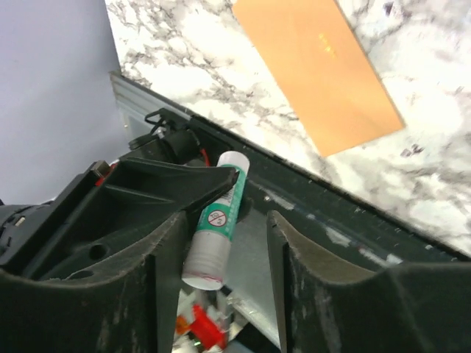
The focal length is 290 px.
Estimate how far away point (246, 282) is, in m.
0.73
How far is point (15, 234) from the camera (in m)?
0.18
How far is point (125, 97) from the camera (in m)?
0.67
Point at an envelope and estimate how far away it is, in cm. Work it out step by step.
Pixel: (316, 67)
Opposite edges: (280, 88), (358, 41)
Apparent size = sqrt((358 - 280)**2 + (88 - 41)**2) = 91 px
Actual size ~ 10.7 cm
Depth = focal length * actual size / apparent size = 290 * 10.7 / 91 = 34.1 cm
